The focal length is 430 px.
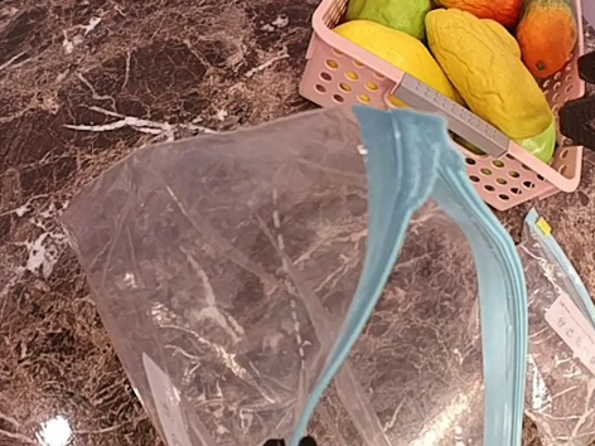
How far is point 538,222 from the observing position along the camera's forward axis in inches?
12.55

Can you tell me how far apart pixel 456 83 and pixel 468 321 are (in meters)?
0.17

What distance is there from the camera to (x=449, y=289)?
11.82 inches

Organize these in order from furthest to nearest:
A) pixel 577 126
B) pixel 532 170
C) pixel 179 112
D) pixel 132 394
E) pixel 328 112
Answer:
pixel 328 112
pixel 179 112
pixel 532 170
pixel 132 394
pixel 577 126

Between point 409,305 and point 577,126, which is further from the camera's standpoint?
point 409,305

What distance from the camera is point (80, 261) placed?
0.818 feet

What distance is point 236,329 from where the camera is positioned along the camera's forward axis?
0.26 meters

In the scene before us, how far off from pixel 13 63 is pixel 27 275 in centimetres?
17.5

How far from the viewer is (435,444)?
263 millimetres

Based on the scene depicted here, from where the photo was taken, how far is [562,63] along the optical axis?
0.30 meters

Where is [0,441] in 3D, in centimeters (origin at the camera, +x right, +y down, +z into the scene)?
(-18.5, 13.7, 20.2)

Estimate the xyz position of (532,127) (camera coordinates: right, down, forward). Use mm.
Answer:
(145, -59, 236)

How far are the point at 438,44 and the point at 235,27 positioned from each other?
163mm

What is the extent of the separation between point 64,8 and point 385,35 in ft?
0.87

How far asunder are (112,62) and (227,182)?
0.442 feet

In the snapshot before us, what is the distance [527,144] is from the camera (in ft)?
0.85

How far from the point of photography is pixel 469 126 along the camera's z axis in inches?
9.56

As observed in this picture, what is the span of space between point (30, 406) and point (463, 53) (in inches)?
13.86

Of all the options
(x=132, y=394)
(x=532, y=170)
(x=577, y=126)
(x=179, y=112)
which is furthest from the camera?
(x=179, y=112)

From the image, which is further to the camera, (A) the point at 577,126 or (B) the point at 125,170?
(B) the point at 125,170

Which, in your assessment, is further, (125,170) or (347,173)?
(347,173)

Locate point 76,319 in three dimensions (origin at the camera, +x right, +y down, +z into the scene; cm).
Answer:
(-13.6, 6.0, 23.8)

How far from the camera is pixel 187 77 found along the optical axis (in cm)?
30.5
